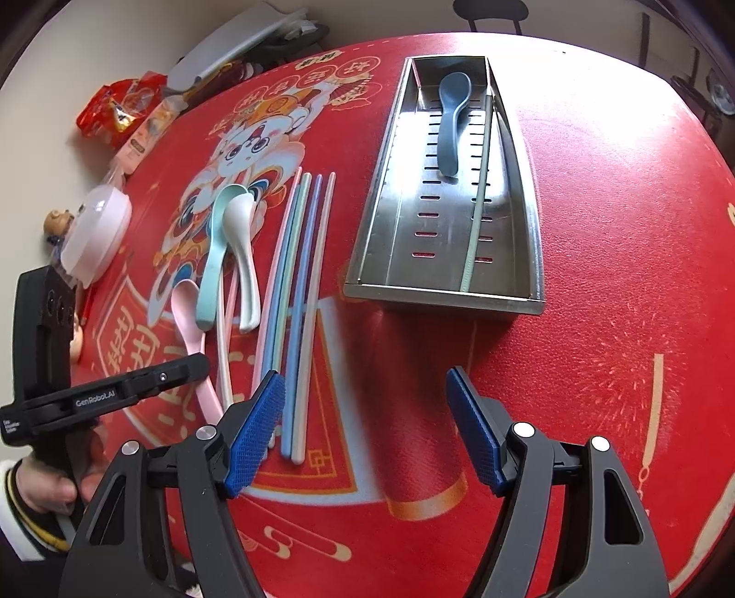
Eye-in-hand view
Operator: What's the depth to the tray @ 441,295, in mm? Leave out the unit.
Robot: 124
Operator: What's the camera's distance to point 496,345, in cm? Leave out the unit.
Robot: 14.6
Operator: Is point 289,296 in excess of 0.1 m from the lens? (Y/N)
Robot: Y.
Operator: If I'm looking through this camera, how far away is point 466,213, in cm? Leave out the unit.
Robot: 17.8
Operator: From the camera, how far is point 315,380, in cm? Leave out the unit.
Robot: 17.4
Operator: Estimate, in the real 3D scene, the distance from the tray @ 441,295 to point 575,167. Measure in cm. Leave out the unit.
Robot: 17.8
